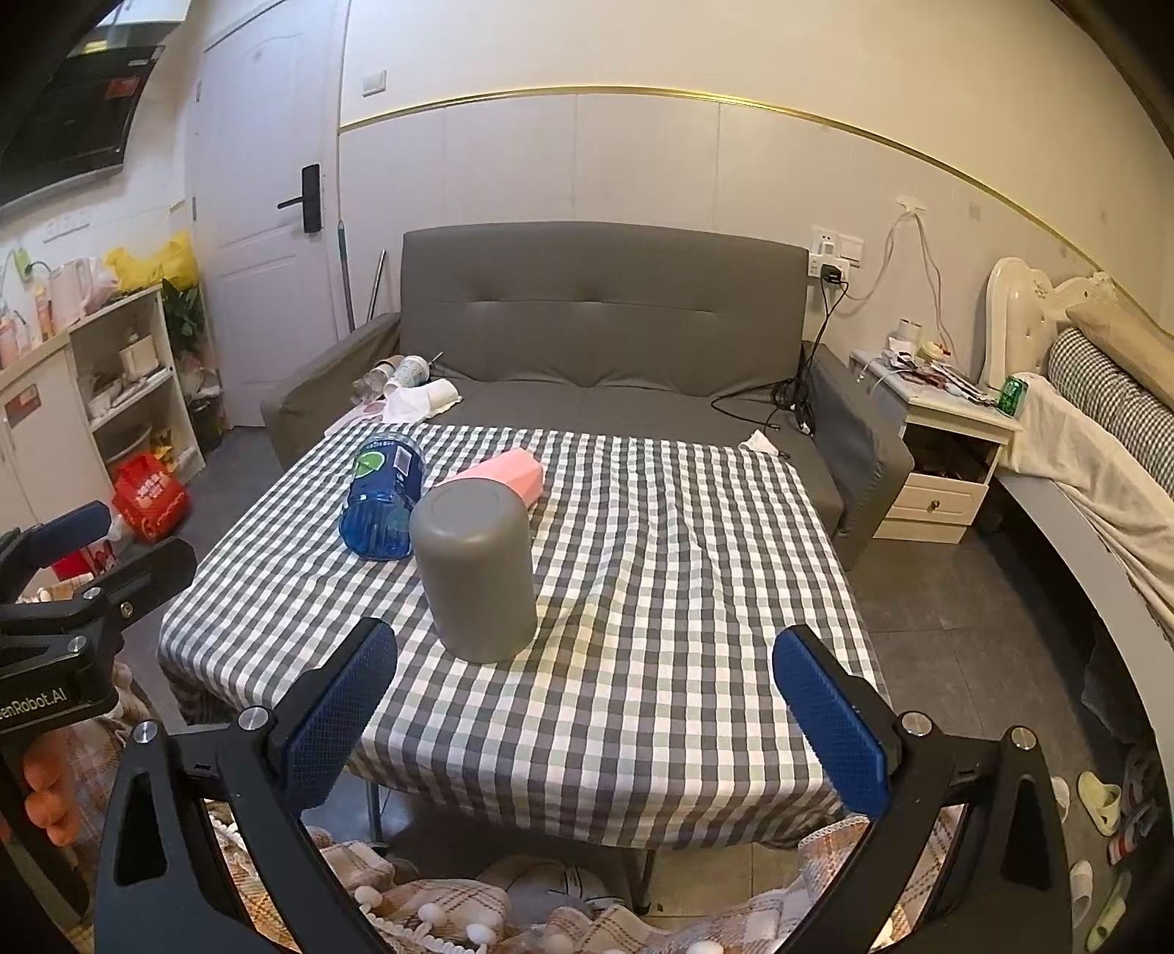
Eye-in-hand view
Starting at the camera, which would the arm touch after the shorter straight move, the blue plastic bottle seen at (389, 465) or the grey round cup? the grey round cup
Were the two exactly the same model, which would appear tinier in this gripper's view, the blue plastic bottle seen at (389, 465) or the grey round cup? the blue plastic bottle
